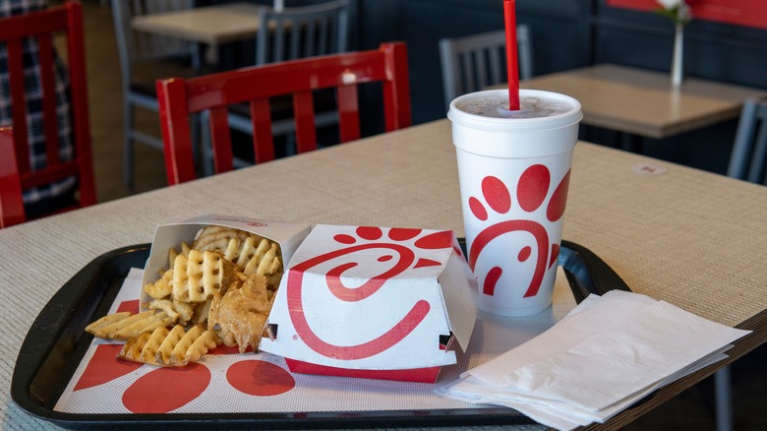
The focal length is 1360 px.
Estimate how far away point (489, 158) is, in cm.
111.2
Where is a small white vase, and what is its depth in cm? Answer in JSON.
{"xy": [678, 55], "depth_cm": 291.8}
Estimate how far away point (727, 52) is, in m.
2.970
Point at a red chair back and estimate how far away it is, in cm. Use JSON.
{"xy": [275, 86], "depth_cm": 175.7}
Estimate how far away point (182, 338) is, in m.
1.111
